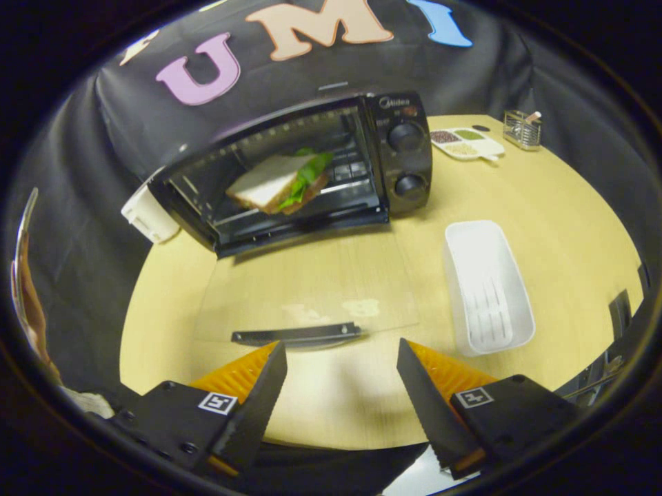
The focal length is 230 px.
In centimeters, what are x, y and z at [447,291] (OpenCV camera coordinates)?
(12.6, 5.4, 21.9)

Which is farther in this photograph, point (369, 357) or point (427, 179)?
point (427, 179)

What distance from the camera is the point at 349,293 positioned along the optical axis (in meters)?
0.252

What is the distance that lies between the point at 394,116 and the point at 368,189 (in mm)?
119

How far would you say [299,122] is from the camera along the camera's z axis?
18.4 centimetres

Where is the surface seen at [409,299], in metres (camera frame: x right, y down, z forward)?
(0.084, 0.063, 0.227)

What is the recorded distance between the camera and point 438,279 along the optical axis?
0.761 ft

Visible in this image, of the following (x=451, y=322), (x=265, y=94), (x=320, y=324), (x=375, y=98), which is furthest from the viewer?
(x=265, y=94)

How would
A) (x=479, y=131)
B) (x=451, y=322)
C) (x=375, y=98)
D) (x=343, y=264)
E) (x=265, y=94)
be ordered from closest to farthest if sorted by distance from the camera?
1. (x=375, y=98)
2. (x=451, y=322)
3. (x=343, y=264)
4. (x=479, y=131)
5. (x=265, y=94)

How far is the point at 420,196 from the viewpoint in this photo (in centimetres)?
25.0

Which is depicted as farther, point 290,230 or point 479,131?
point 479,131

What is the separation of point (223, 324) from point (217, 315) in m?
0.020

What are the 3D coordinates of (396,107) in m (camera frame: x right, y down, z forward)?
(0.058, -0.153, 0.166)

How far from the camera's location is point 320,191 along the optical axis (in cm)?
27.3

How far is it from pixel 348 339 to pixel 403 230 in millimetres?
179

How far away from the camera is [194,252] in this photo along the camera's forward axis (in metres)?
0.393

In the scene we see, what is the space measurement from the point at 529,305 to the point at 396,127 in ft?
0.755

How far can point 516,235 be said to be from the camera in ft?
0.770

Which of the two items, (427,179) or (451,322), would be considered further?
(427,179)

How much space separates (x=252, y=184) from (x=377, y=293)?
0.218 metres

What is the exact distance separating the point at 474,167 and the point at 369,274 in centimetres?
33.1

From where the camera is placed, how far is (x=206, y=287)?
319mm

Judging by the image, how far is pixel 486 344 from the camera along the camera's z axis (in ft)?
0.538
